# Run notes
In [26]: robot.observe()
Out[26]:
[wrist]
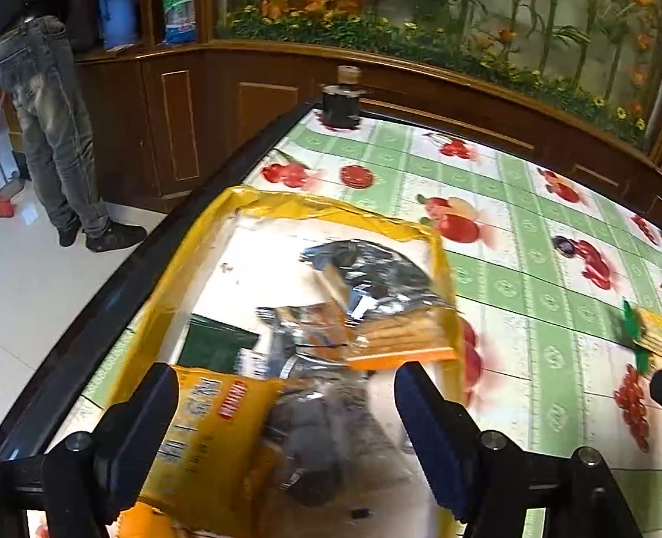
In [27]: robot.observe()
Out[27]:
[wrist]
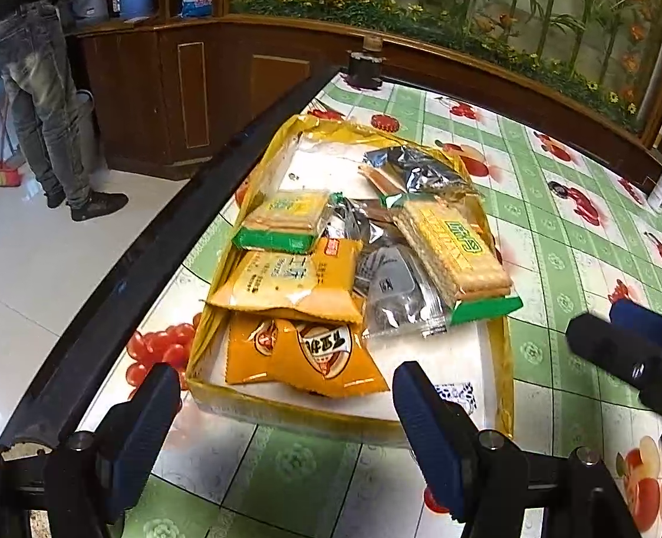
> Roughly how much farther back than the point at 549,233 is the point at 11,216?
91.3 centimeters
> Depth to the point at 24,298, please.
100.7 centimeters
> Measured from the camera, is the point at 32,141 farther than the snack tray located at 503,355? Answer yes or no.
yes
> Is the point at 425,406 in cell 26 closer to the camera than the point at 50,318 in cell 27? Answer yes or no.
yes
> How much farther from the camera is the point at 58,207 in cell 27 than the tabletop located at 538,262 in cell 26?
99.5 centimeters
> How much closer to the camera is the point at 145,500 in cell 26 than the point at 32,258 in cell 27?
101.9 centimeters
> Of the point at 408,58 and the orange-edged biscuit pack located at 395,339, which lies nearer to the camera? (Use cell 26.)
the orange-edged biscuit pack located at 395,339
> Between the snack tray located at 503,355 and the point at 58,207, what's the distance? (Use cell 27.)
183.2 centimeters
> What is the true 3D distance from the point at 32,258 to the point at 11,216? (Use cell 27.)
43.8 centimeters
